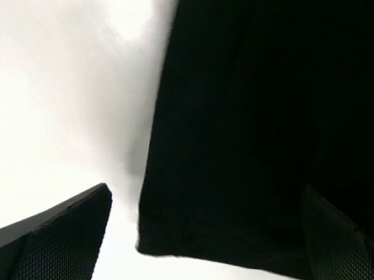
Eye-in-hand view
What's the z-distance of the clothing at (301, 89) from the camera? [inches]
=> 4.7 inches.
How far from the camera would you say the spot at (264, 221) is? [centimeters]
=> 15.4 centimeters.
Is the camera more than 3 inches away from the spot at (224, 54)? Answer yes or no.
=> Yes.
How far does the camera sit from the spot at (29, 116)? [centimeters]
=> 16.2 centimeters.
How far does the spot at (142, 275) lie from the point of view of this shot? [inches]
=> 8.4 inches.
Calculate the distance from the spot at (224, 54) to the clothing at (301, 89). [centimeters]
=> 3.1 centimeters.
